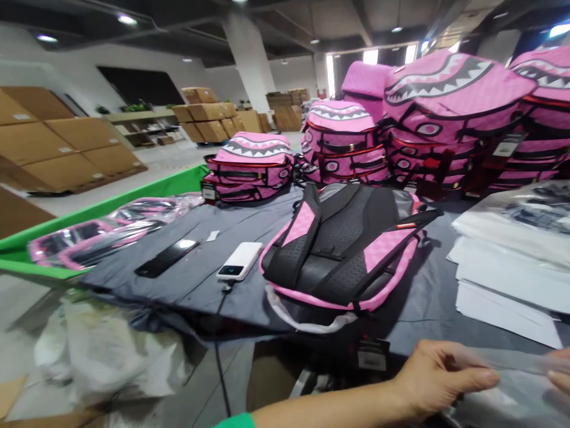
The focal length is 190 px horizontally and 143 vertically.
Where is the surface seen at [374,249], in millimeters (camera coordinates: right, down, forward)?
(171, 93, 324)

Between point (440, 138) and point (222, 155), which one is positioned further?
point (222, 155)

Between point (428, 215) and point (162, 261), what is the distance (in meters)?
0.80

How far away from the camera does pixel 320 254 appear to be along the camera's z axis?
0.38 metres

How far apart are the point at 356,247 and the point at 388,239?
0.233 ft

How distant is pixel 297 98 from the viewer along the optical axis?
5970 millimetres

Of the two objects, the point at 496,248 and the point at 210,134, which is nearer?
the point at 496,248

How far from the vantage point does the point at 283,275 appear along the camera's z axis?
35.6cm

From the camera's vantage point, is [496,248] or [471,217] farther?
[471,217]

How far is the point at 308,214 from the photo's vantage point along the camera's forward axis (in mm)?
460

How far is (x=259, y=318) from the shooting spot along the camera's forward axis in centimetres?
42.5

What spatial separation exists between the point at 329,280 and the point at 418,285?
0.25 metres

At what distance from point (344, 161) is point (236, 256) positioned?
60.0 centimetres

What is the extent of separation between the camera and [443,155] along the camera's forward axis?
0.54m

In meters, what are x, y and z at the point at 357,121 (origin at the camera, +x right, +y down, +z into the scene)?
(0.316, -0.532, 0.761)

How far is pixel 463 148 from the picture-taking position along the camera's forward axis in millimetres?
522

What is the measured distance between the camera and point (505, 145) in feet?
1.52

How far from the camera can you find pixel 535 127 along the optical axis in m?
0.41

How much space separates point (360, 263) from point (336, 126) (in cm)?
72.3

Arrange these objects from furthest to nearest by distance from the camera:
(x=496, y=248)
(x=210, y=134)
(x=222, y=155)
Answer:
(x=210, y=134) → (x=222, y=155) → (x=496, y=248)

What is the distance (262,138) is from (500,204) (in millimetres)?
1127

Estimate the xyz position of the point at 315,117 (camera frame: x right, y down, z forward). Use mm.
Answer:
(141, -559, 812)

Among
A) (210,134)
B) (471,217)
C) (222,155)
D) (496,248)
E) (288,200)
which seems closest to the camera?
(496,248)
